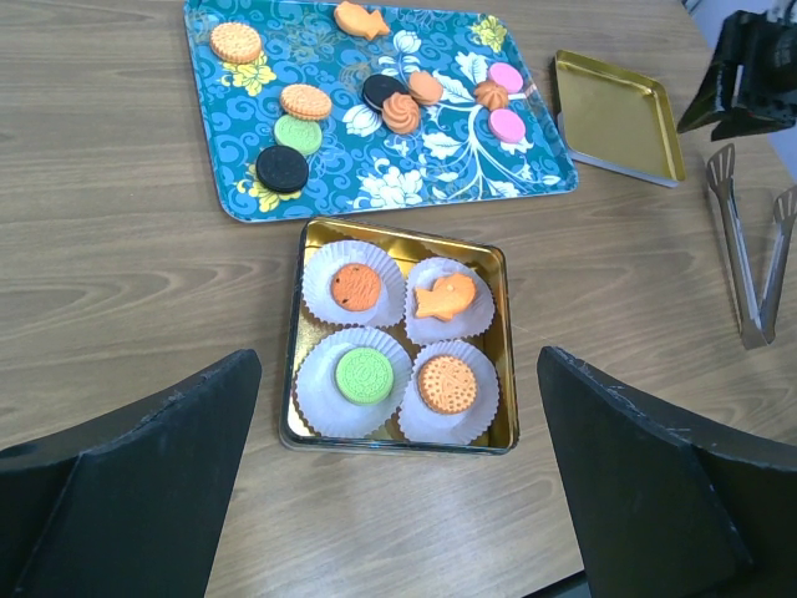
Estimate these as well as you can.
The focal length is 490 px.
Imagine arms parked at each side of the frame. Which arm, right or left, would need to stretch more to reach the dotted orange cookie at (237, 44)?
right
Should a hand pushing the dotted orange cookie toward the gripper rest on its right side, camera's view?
no
